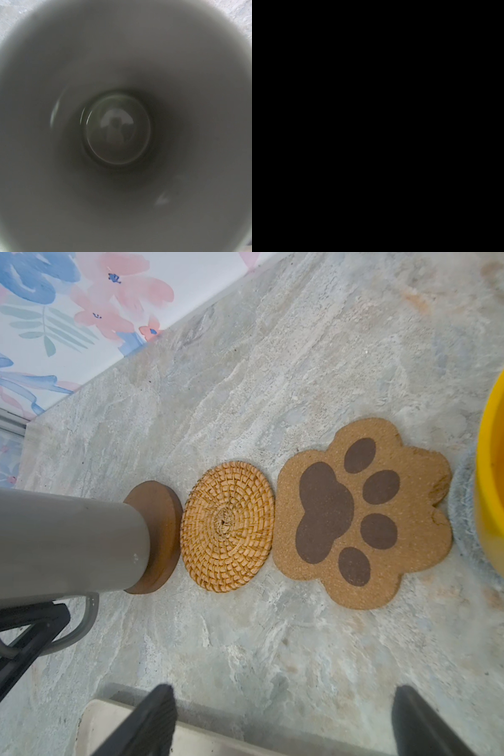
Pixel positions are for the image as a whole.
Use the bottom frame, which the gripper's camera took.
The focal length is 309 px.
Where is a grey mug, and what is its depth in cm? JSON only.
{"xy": [47, 540], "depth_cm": 21.5}
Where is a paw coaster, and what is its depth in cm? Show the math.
Location: (362, 513)
Edges: (357, 609), (371, 418)
Size in the image = sqrt((371 - 357)**2 + (609 - 418)**2) = 192 px
True size ~ 11.8 cm
Depth = focal length * true size / size in the image = 309 * 11.8 / 192 = 19.0 cm
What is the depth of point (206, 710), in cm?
24.9
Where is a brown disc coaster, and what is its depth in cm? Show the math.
Location: (160, 536)
Edges: (152, 480), (155, 590)
Size in the image = sqrt((155 - 152)**2 + (590 - 480)**2) = 110 px
True size ~ 10.4 cm
Depth = focal length * true size / size in the image = 309 * 10.4 / 110 = 29.2 cm
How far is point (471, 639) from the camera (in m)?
0.164
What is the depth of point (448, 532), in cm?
17.2
